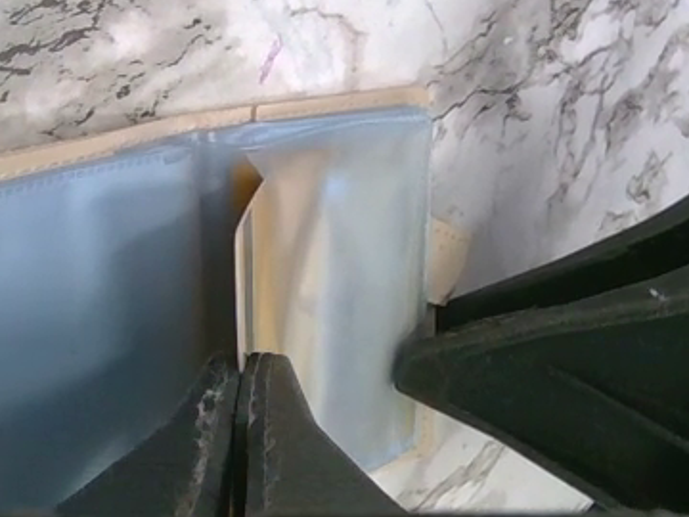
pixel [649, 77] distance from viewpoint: 312 mm
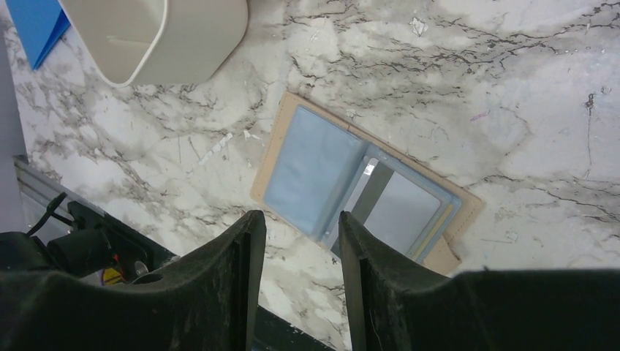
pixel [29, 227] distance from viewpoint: 612 mm
